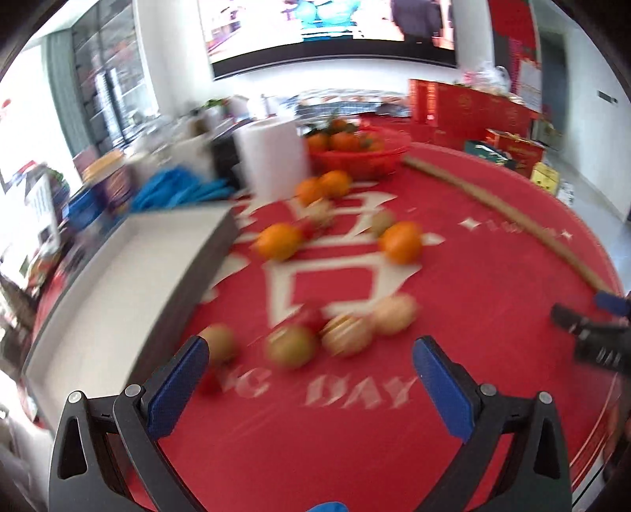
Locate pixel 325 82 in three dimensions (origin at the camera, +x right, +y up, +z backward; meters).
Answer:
(0.117, 1.386, -1.413)

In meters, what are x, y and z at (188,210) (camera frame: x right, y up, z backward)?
(-0.142, 0.069, -0.254)

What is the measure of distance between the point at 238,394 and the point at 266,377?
0.072ft

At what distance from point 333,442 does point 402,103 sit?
5.729ft

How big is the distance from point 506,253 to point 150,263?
0.394m

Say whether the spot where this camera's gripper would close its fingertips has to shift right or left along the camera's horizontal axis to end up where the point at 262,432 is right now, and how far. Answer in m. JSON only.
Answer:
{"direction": "left", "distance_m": 0.027}

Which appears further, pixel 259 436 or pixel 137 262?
pixel 137 262

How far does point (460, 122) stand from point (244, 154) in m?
1.424

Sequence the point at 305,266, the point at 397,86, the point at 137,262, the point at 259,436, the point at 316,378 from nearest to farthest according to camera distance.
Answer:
the point at 259,436 → the point at 316,378 → the point at 305,266 → the point at 137,262 → the point at 397,86

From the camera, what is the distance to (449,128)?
106.8 centimetres

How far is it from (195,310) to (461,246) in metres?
0.253

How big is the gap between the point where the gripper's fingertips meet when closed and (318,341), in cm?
3.1

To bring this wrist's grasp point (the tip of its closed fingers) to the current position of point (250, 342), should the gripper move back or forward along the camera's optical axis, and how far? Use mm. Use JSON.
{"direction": "forward", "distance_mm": 33}

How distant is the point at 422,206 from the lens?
0.837 feet

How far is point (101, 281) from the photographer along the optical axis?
232 millimetres

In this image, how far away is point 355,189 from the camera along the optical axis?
0.977 ft

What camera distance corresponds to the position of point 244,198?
31.9 cm

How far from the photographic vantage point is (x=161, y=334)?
14.7 centimetres

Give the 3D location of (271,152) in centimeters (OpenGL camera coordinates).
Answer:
(-4.4, 13.4, -25.3)

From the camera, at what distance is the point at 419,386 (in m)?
0.125

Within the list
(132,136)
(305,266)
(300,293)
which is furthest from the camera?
(132,136)

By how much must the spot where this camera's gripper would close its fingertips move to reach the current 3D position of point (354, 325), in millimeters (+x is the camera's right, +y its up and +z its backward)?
(26, 2, -4)

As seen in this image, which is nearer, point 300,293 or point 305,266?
point 300,293

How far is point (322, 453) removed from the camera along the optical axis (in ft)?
0.347

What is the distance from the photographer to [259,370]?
147 mm

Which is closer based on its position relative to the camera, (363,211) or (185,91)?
(363,211)

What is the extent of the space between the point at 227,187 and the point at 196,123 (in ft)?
0.359
